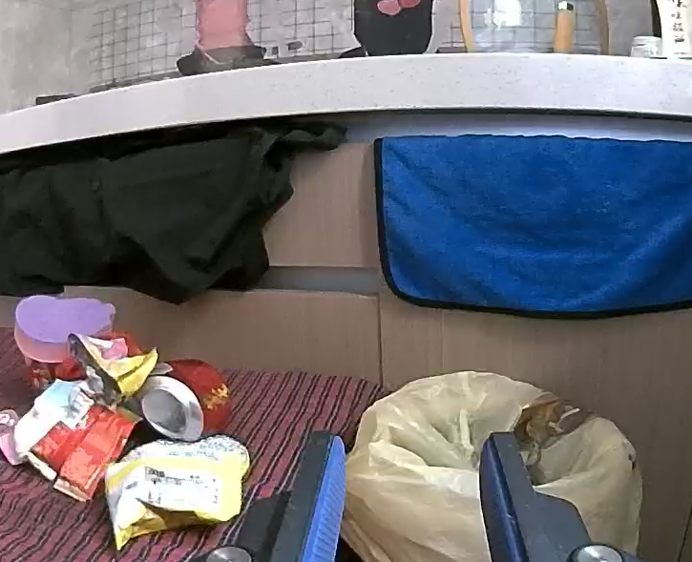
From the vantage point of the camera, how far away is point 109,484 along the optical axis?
0.362 metres

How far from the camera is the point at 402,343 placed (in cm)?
60.0

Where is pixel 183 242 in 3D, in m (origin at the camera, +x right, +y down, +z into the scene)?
(-0.173, -0.041, 0.605)

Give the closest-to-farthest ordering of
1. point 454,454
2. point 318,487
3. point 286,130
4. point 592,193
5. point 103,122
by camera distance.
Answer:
point 318,487 → point 454,454 → point 592,193 → point 286,130 → point 103,122

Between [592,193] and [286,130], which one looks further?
[286,130]

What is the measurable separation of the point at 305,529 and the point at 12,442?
1.611ft

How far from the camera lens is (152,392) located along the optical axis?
1.485ft

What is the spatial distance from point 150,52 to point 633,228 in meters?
1.143

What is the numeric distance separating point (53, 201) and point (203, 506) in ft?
1.621

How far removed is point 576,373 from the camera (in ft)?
1.820

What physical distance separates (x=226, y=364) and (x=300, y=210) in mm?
204

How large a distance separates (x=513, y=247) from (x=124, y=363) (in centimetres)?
36.5

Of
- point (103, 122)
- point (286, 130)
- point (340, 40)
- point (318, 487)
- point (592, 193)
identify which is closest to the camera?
point (318, 487)

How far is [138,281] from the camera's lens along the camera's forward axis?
0.657 m

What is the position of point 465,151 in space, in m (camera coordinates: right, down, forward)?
(0.111, -0.123, 0.534)

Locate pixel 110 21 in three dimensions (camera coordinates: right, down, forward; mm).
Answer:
(-589, -628, 1250)

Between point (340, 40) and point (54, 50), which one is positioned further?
point (54, 50)

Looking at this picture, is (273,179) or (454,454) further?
(273,179)

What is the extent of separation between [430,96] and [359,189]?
4.67 inches

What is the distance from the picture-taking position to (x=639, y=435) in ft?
1.800

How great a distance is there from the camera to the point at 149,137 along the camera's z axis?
634 millimetres

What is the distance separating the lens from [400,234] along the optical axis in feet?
1.833

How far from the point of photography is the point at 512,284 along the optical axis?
1.768ft
